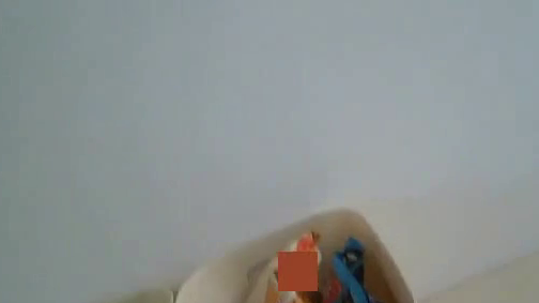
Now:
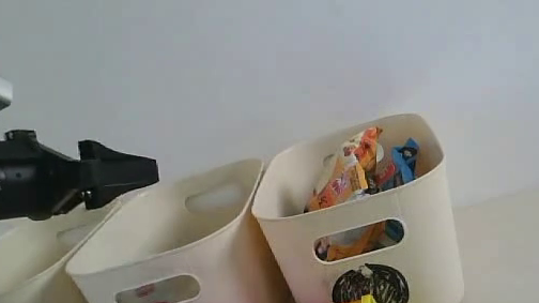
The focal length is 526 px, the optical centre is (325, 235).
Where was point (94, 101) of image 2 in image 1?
out of view
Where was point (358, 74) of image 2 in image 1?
[278, 168]
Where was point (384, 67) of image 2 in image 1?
[308, 157]
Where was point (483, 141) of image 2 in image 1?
[438, 224]
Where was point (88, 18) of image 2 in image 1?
out of view
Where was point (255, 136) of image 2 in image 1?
[157, 257]
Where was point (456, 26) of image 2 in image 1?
[388, 99]
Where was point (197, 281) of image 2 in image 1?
out of view
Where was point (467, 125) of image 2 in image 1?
[417, 209]
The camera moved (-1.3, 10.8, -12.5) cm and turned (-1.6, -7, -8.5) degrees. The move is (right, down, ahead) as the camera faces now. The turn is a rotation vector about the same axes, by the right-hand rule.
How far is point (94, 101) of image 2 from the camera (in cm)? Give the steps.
Same point in image 1: out of view, so can't triangulate
Estimated depth ≈ 63.4 cm
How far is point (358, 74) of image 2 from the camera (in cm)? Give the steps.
Same point in image 1: (278, 168)
Lens distortion: small
Without the rotation = (278, 168) rotated by (1.6, 7, 8.5) degrees = (354, 152)
Disparity in y = 152 - 74 = 78 px
Pixels from centre = 152 - 235 = -83 px
Depth = (focal length · move down - pixels from centre · move ahead) / disparity = (526 · 10.8 - (-83) · (-12.5)) / 78 = (5680.8 - 1037.5) / 78 = 4643.3 / 78 = 59.5 cm
